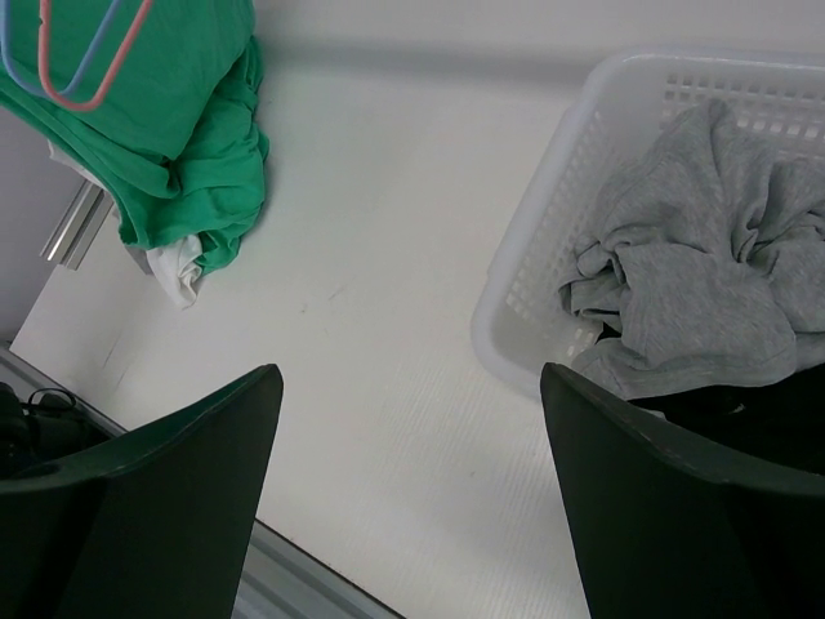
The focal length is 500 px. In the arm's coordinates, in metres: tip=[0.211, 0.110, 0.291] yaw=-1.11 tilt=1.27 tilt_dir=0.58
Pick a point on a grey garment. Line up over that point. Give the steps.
Grey garment: at (700, 261)
Spot straight below the gripper: (547, 459)
Gap right in the image ≈ 0.112 m
Gap up in the image ≈ 0.094 m
Image right, in the arm's axes = (cos(yaw), sin(yaw)) = (cos(-1.11), sin(-1.11)) = (0.445, -0.896)
Image up, in the arm's axes = (-sin(yaw), cos(yaw)) = (0.896, 0.445)
Move = gap right × image right + gap up × image up = 0.112 × (0.445, -0.896) + 0.094 × (0.896, 0.445) = (0.134, -0.059) m
Goal = tip + move = (0.211, 0.110) + (0.134, -0.059) = (0.345, 0.051) m
Length of the move = √(0.134² + (-0.059)²) = 0.146 m
Lined up before the move (within 0.02 m)? 0.146 ≥ 0.02, so no
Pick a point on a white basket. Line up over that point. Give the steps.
White basket: at (637, 89)
Spot straight below the gripper: (547, 459)
Gap right in the image ≈ 0.105 m
Gap up in the image ≈ 0.254 m
Image right, in the arm's axes = (cos(yaw), sin(yaw)) = (cos(-1.11), sin(-1.11)) = (0.445, -0.896)
Image up, in the arm's axes = (-sin(yaw), cos(yaw)) = (0.896, 0.445)
Move = gap right × image right + gap up × image up = 0.105 × (0.445, -0.896) + 0.254 × (0.896, 0.445) = (0.274, 0.019) m
Goal = tip + move = (0.211, 0.110) + (0.274, 0.019) = (0.485, 0.129) m
Length of the move = √(0.274² + 0.019²) = 0.275 m
Lined up before the move (within 0.02 m)? 0.275 ≥ 0.02, so no
